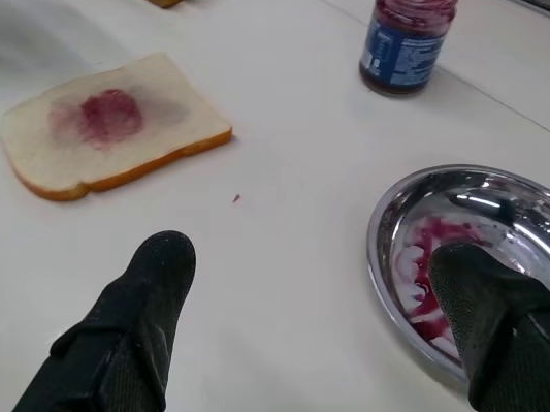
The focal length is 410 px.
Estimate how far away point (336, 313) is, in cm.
21.6
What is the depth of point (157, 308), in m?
0.078
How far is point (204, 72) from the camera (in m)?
0.328
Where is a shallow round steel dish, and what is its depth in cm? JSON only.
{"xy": [536, 232], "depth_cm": 23.8}
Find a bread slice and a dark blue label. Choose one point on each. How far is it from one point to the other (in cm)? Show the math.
Bread slice: pixel (102, 129), depth ≈ 27.2 cm
Dark blue label: pixel (397, 58), depth ≈ 29.1 cm
Difference across the image ≈ 21.2 cm
Depth difference = 29.1 - 27.2 = 1.9 cm
Straight-line distance = √(difference across the image² + depth difference²) = √(21.2² + 1.9²) = 21.3 cm
